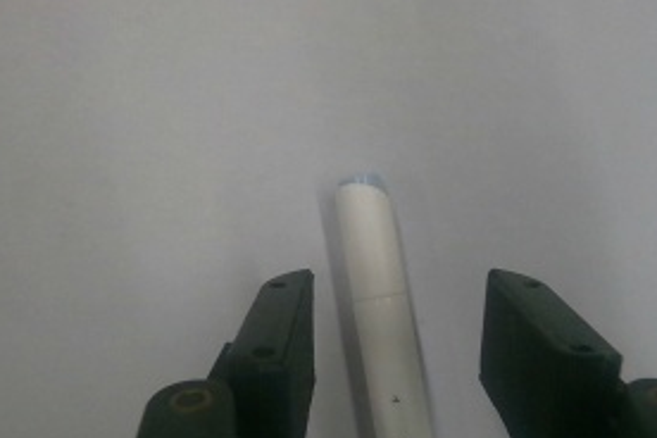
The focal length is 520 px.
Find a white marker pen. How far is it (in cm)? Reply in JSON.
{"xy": [377, 339], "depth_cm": 11.5}
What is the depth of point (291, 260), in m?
0.123
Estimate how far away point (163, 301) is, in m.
0.120
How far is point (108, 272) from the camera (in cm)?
11.9
